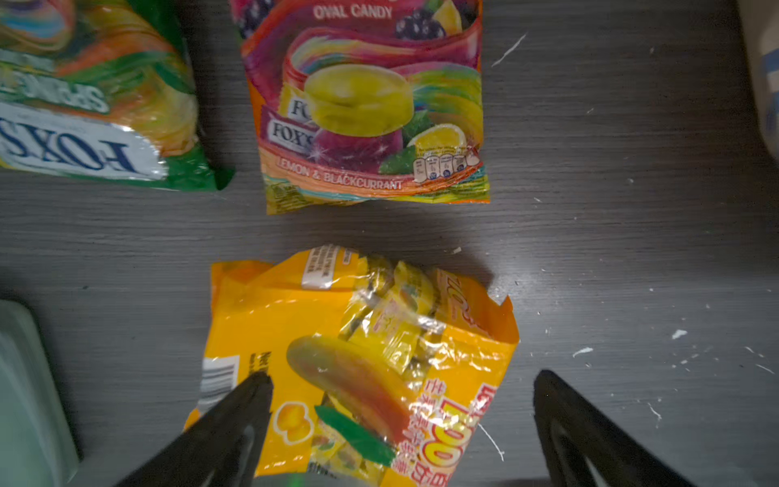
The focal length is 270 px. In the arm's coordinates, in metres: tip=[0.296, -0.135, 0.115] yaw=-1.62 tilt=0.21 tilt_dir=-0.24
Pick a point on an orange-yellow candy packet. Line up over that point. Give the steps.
Orange-yellow candy packet: at (382, 345)
Spot straight below the gripper: (393, 322)
Offset right in the picture ≈ -0.005 m
Offset up in the picture ≈ -0.012 m
Picture right, in the arm's axes = (cos(yaw), sin(yaw)) = (cos(-1.62), sin(-1.62)) = (-0.049, -0.999)
Picture up, in the arm's axes = (-sin(yaw), cos(yaw)) = (0.999, -0.049)
Move = offset right · picture right + offset up · picture up = -0.005 · (-0.049, -0.999) + (-0.012) · (0.999, -0.049) = (-0.012, 0.006) m
Target = tip + move = (0.296, -0.135) + (-0.012, 0.006) = (0.284, -0.129) m
Length of the move = √((-0.012)² + 0.006²) = 0.013 m
Lined up already (within 0.02 m)? 0.013 < 0.02, so yes
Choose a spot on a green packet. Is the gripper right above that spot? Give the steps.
Green packet: at (98, 104)
Spot straight below the gripper: (393, 322)
Offset right in the picture ≈ -0.135 m
Offset up in the picture ≈ 0.095 m
Picture right, in the arm's axes = (cos(yaw), sin(yaw)) = (cos(-1.62), sin(-1.62)) = (-0.049, -0.999)
Picture up, in the arm's axes = (-sin(yaw), cos(yaw)) = (0.999, -0.049)
Move = offset right · picture right + offset up · picture up = -0.135 · (-0.049, -0.999) + 0.095 · (0.999, -0.049) = (0.102, 0.130) m
Target = tip + move = (0.296, -0.135) + (0.102, 0.130) = (0.398, -0.005) m
Length of the move = √(0.102² + 0.130²) = 0.165 m
Lined up (within 0.02 m)? 0.165 ≥ 0.02, so no
